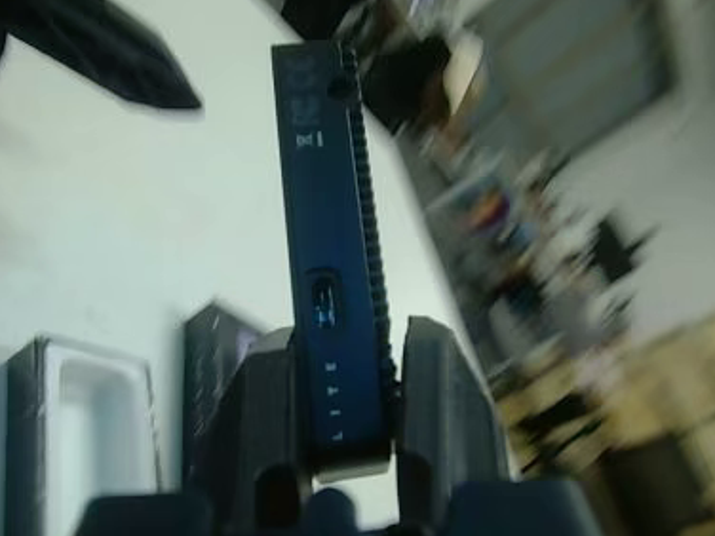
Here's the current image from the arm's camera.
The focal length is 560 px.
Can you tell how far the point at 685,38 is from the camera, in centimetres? It's 413.0 centimetres away.
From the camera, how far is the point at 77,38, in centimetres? Its depth is about 23.3 centimetres.
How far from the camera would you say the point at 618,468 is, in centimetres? About 239.4 centimetres from the camera.
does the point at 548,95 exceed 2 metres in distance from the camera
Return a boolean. true
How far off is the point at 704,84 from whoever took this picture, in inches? Roughly 170.4 inches.
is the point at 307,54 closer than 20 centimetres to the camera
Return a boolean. true
